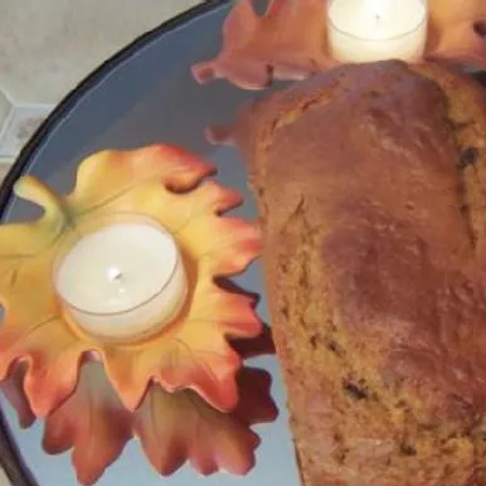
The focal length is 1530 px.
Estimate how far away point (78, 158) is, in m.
0.489
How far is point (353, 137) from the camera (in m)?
0.441
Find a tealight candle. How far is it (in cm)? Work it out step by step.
Pixel: (121, 277)
Edges: (56, 288), (183, 267)
Size in pixels = √((183 − 56)² + (288 − 267)²) = 129 px
Real size ≈ 3.9 cm
Depth = focal length × real size ÷ size in pixels = 1530 × 3.9 ÷ 129 = 46.3 cm
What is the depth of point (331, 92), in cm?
46.3
